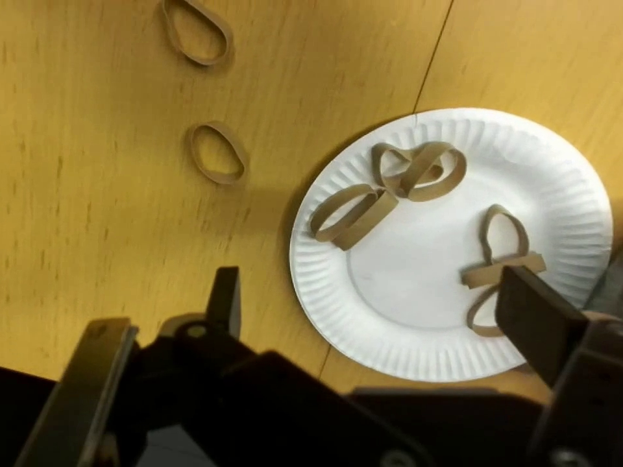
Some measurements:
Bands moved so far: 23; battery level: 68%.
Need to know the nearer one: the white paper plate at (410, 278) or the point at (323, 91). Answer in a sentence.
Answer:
Between the point at (323, 91) and the white paper plate at (410, 278), the nearer to the camera turns out to be the point at (323, 91).
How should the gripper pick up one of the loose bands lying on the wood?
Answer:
Lower the fingers close to the surface and pinch the band gently by its edge, since it is thin and flexible.
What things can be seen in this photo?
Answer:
A white paper plate, several tan rubber bands, a wooden surface and a black gripper are in view.
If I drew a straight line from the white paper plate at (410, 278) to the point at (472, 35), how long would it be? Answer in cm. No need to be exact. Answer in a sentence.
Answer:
Taking depth into account, the white paper plate at (410, 278) and the point at (472, 35) are 18 centimetres apart.
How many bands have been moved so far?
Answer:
So far, 23 bands have been moved.
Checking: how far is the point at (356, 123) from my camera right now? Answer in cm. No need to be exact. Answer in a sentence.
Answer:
The range from the camera to the point at (356, 123) is 33 centimetres.
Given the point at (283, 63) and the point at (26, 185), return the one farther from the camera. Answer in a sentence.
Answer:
Of the point at (283, 63) and the point at (26, 185), the more remote from the camera is the point at (26, 185).
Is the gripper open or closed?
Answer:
It is open.
